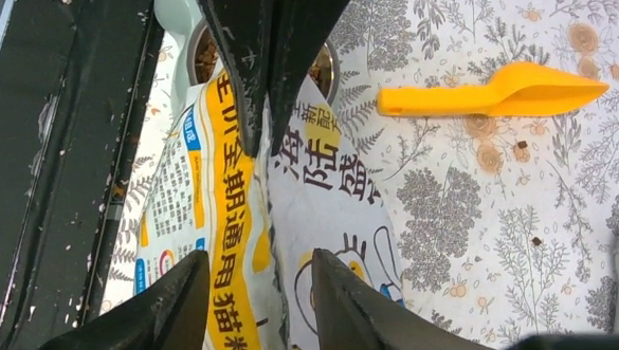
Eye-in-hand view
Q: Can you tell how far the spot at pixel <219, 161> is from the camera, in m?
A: 0.208 m from the camera.
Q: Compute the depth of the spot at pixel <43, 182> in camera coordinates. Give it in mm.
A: I'd say 373 mm.
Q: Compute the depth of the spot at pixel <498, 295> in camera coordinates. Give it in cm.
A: Approximately 45.8 cm.
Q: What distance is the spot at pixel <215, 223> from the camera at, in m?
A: It's 0.203 m away.
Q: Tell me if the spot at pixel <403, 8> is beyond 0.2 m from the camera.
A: Yep
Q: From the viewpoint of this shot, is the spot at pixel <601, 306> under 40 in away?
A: Yep
